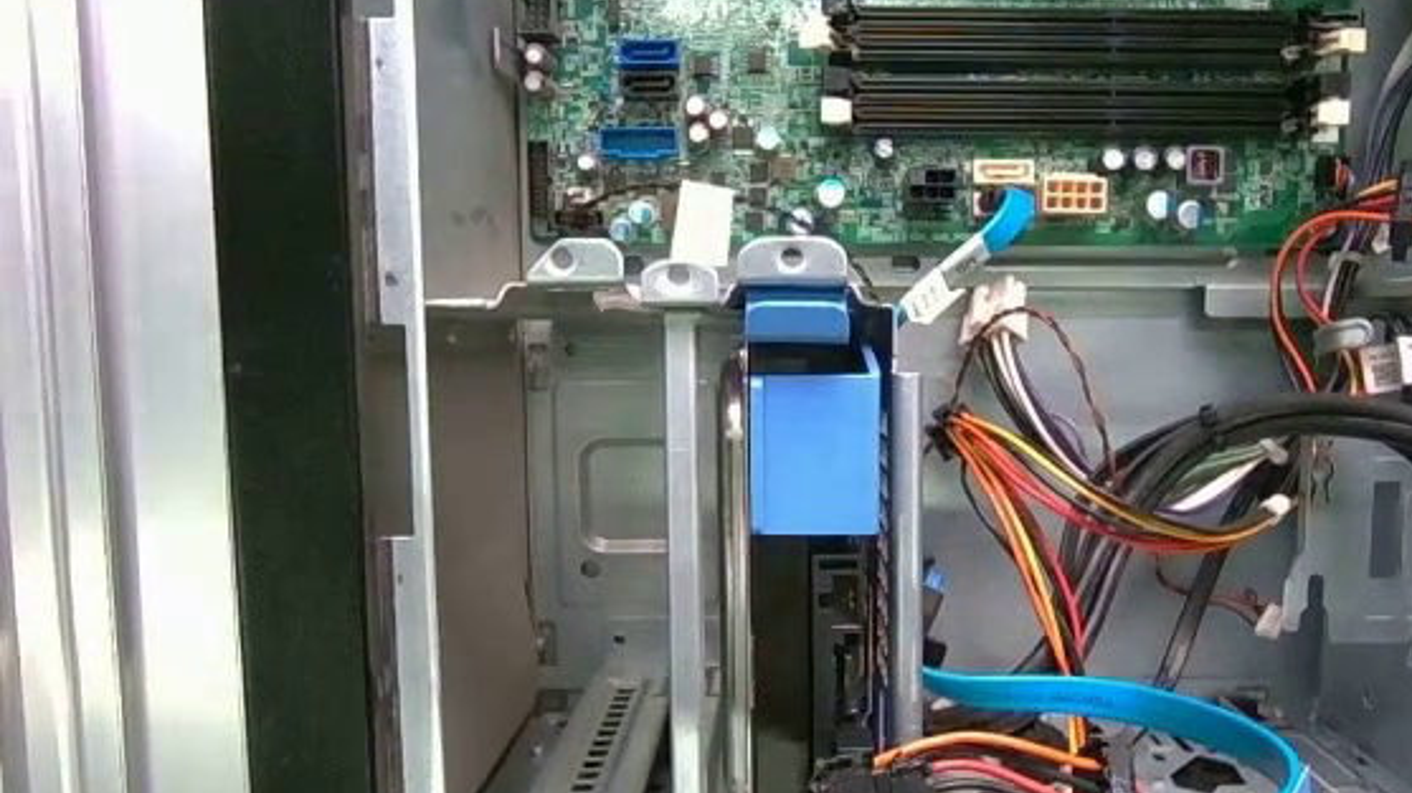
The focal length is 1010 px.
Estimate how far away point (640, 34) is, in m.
0.29
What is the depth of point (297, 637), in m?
0.15
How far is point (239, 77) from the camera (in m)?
0.14
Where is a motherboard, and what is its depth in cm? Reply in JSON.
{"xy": [865, 19], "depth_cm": 29.1}
